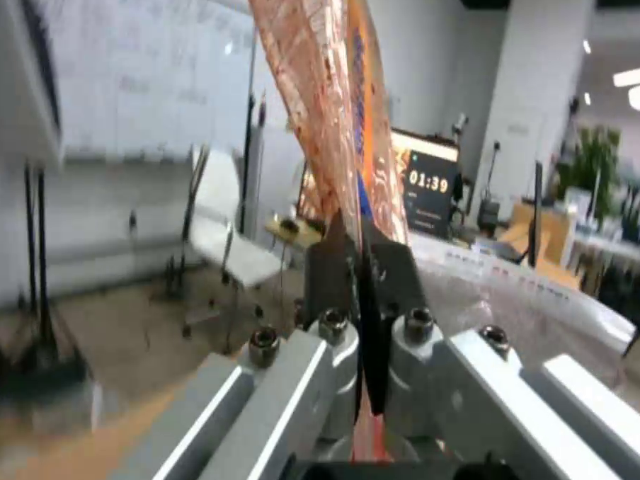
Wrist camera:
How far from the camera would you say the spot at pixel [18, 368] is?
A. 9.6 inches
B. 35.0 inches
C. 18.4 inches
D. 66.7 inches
D
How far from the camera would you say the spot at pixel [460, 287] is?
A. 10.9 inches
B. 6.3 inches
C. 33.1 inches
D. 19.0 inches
D
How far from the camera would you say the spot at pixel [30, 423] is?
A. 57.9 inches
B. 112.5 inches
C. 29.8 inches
A
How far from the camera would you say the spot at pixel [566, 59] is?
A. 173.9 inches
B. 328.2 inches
A
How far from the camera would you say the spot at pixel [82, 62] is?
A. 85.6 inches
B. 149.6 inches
A
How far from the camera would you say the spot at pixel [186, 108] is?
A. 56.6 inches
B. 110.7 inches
B
